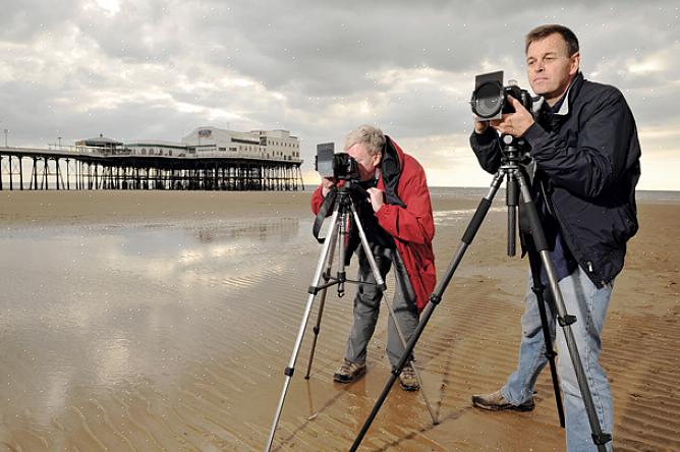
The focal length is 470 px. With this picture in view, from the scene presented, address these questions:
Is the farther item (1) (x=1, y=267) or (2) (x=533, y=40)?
(1) (x=1, y=267)

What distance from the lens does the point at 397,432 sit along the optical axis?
315 cm

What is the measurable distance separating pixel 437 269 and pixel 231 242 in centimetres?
556

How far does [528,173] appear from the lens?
2441 mm

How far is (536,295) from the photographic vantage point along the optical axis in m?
2.75

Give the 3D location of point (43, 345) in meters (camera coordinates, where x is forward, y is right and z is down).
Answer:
(4.61, -2.91, 1.17)

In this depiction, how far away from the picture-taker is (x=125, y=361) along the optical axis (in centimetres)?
426

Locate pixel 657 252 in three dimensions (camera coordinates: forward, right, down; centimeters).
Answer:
(1101, 743, 63)

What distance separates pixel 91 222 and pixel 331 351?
13.8 m

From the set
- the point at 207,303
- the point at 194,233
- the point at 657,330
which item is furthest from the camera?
the point at 194,233

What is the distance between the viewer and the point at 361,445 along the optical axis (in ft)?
9.89

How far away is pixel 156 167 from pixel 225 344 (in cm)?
7166

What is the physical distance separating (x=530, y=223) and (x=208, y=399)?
2692 millimetres

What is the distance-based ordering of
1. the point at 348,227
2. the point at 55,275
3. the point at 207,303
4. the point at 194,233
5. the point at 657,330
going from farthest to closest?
the point at 194,233 → the point at 55,275 → the point at 207,303 → the point at 657,330 → the point at 348,227

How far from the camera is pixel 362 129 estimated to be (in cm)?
359

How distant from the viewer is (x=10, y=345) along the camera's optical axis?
458 cm

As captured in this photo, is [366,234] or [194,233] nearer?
[366,234]

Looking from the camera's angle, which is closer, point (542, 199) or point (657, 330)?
point (542, 199)

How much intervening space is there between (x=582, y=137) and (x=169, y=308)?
5228mm

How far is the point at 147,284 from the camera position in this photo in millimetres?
7238

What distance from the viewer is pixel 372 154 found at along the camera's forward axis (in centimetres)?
359

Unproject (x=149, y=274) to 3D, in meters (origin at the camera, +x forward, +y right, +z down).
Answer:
(7.96, -3.23, 0.82)

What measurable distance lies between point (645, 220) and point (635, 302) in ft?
55.2
